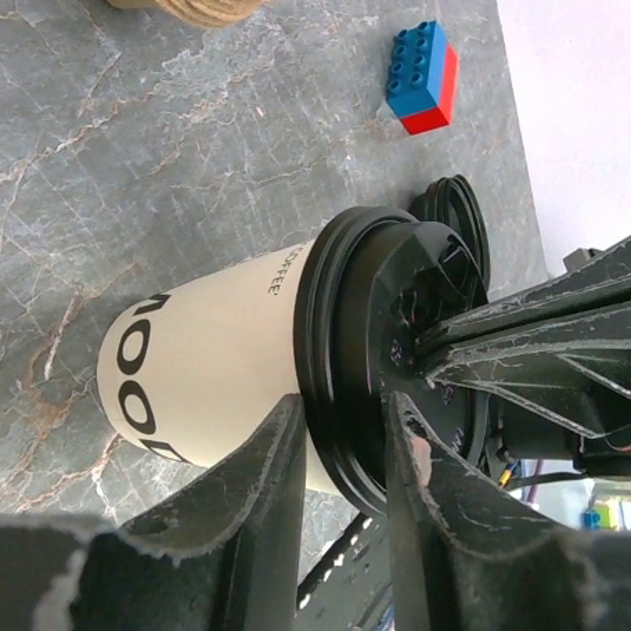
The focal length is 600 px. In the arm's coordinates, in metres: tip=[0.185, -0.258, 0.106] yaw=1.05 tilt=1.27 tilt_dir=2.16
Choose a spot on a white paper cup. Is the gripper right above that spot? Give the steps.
White paper cup: at (195, 366)
Going straight down, the gripper lands at: (209, 411)
Gap right in the picture ≈ -0.005 m
Gap up in the picture ≈ 0.013 m
Picture right, in the arm's axes = (cos(yaw), sin(yaw)) = (cos(1.05), sin(1.05)) = (0.498, 0.867)
Picture up, in the arm's axes = (-sin(yaw), cos(yaw)) = (-0.867, 0.498)
Move = gap right × picture right + gap up × picture up = -0.005 × (0.498, 0.867) + 0.013 × (-0.867, 0.498) = (-0.014, 0.002) m
New position = tip + move = (0.185, -0.258) + (-0.014, 0.002) = (0.171, -0.256) m
Distance to move = √((-0.014)² + 0.002²) = 0.014 m
Lined up (within 0.02 m)? 0.014 < 0.02, so yes
